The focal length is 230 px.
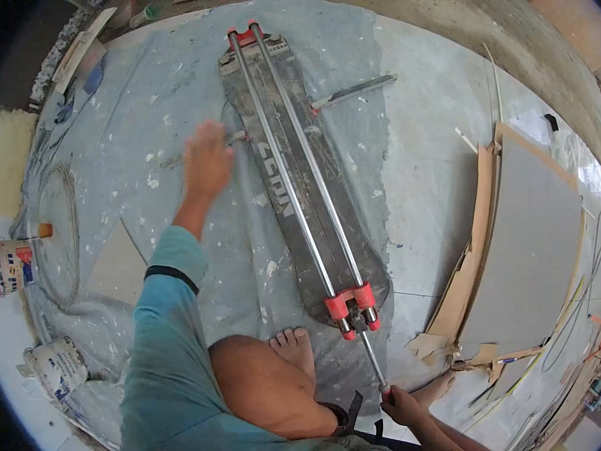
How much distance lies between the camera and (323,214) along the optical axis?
468mm

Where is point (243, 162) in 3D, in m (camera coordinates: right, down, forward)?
(-0.129, -0.140, 0.492)

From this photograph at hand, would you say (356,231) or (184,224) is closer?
(184,224)

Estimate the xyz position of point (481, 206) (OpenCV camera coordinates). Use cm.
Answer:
(45.4, -4.9, 45.2)

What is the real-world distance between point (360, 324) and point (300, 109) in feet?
1.519

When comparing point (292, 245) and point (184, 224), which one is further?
point (292, 245)

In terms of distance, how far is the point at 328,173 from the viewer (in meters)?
0.462

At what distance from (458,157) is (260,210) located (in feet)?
1.647

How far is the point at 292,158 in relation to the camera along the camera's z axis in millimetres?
466

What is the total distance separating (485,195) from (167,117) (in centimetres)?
87.6

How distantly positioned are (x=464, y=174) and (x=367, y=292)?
394mm

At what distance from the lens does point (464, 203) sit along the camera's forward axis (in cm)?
47.3

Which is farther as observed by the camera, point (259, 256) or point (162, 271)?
point (259, 256)

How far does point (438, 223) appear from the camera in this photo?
0.482m

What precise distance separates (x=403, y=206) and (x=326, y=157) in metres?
0.206

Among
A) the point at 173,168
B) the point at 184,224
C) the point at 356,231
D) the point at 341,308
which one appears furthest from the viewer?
the point at 173,168

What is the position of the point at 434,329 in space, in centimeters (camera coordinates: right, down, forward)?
(33.7, 26.7, 47.5)

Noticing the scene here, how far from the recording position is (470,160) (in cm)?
46.5

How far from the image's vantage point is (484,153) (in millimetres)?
443

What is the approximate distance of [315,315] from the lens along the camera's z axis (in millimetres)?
476

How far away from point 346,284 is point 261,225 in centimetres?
22.0

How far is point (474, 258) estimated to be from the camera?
0.456 m

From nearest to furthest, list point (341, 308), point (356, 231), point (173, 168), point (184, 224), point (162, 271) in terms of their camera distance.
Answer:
point (162, 271), point (184, 224), point (341, 308), point (356, 231), point (173, 168)
